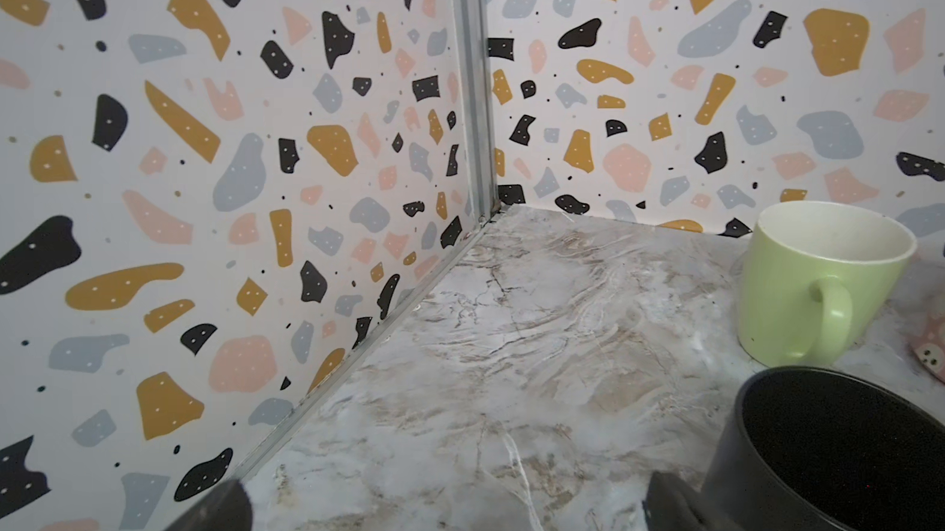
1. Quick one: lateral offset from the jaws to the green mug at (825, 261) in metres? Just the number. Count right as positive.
+0.234
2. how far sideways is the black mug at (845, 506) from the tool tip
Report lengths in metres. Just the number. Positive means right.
+0.204
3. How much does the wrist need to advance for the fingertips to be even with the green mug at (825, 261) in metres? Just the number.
0.160
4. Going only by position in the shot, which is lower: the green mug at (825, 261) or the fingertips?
the fingertips
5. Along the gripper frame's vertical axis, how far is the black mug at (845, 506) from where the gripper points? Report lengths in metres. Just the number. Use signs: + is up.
-0.102
